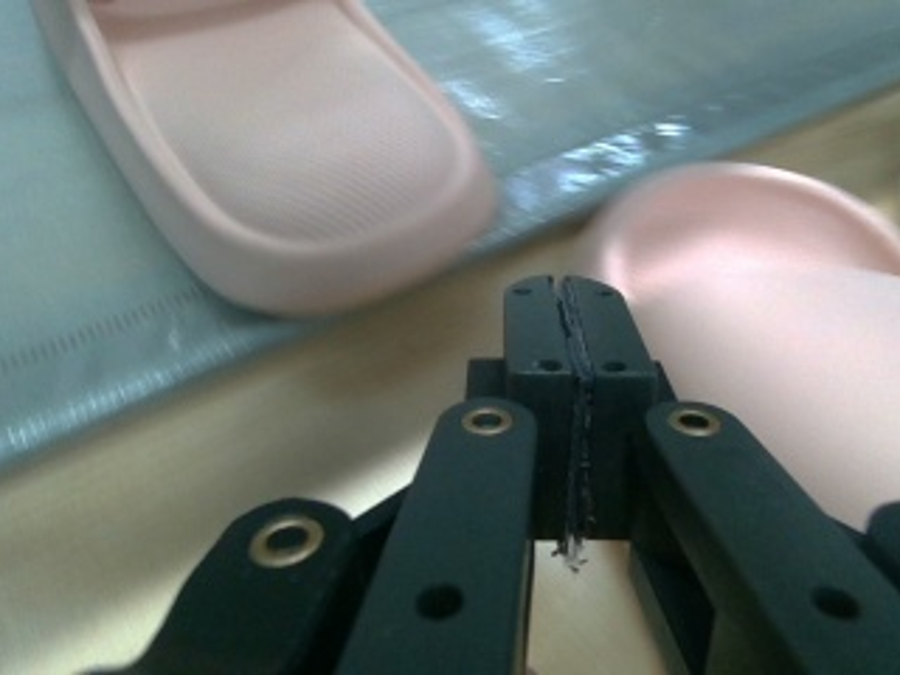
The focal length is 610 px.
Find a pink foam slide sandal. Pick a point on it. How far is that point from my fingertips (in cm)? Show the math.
Where the fingertips would meet: at (544, 311), depth ≈ 10.8 cm
Pink foam slide sandal: at (291, 144), depth ≈ 16.0 cm
Forward = object depth - fingertip depth = 16.0 - 10.8 = 5.2 cm
Right of the fingertips ≈ -6.4 cm
Down from the fingertips ≈ -4.6 cm
Straight-line distance = √(forward² + right² + down²) = √(5.2² + (-6.4)² + (-4.6)²) = 9.4 cm
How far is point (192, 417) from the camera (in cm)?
15.5
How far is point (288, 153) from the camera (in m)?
0.158
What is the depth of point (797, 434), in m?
0.097
